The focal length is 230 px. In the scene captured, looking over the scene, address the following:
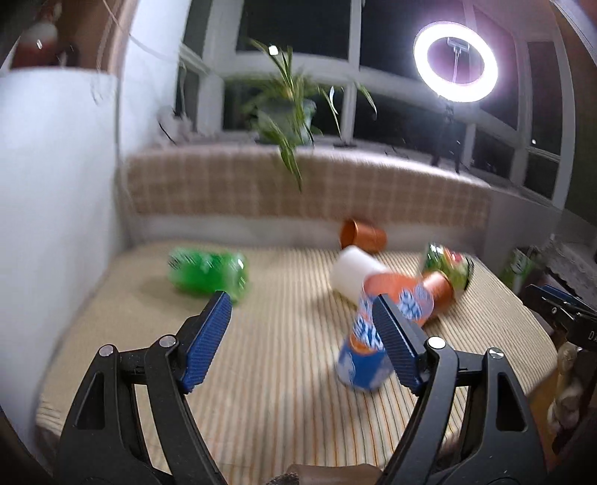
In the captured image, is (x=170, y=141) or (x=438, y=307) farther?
(x=170, y=141)

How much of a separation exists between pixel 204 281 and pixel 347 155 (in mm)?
356

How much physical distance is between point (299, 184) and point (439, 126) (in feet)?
4.34

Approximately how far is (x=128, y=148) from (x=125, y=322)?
0.39 m

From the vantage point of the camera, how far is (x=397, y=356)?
0.08 m

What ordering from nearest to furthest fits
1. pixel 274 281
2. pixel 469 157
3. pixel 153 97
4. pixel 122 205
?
pixel 274 281
pixel 122 205
pixel 153 97
pixel 469 157

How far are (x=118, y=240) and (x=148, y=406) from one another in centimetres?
40.0

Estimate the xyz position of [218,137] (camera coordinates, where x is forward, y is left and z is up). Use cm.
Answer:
(107.4, 42.3, 51.6)

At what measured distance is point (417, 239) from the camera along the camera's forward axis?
520mm

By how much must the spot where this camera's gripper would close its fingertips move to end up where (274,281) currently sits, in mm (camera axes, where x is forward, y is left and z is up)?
(242, 41, -39)

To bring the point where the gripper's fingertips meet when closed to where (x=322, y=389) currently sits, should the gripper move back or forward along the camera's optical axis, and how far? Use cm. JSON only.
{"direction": "forward", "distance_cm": 7.3}

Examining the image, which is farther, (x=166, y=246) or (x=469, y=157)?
(x=469, y=157)

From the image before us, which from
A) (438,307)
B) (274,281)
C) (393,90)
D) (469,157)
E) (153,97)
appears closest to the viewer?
(438,307)

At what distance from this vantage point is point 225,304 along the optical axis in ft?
0.34

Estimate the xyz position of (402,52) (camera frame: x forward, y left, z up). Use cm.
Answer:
(89.7, -58.7, 105.2)

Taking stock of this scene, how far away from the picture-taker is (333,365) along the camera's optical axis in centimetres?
23.5

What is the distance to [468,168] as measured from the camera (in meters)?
1.21

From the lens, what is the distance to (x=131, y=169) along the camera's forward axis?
0.38m

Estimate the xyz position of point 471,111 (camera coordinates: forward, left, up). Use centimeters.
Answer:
(104.1, -115.3, 83.8)

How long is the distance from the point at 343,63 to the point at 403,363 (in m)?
1.28

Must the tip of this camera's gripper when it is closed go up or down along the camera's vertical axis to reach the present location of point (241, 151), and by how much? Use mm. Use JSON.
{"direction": "up", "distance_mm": 196}

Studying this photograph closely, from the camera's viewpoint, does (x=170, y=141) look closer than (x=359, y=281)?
No

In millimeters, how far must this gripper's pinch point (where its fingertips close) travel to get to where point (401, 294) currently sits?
99

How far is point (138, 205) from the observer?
41.9 centimetres

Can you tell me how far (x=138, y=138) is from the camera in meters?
0.43

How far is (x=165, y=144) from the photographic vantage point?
0.51m

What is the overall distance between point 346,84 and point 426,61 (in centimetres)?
60.7
